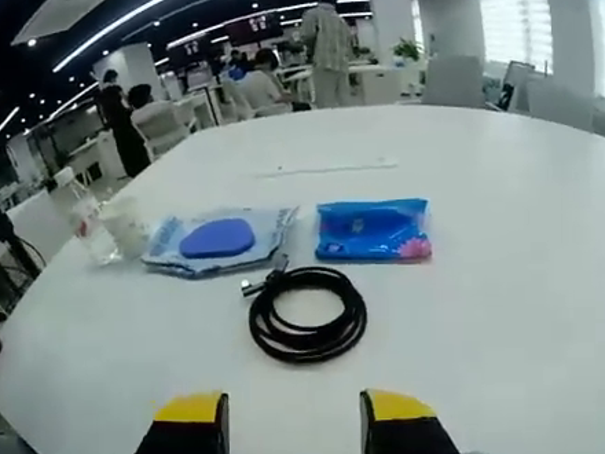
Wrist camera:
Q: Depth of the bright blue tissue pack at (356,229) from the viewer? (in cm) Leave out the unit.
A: 33.2
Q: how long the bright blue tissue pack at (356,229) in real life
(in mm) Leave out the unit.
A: 123
